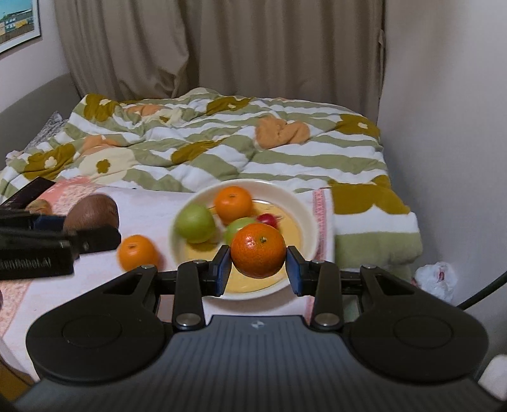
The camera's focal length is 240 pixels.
For the big orange seen at [257, 248], the width is 31 millimetres.
Going straight from the big orange seen at [257, 248] to the white plastic bag seen at [437, 279] covers 656 millimetres.
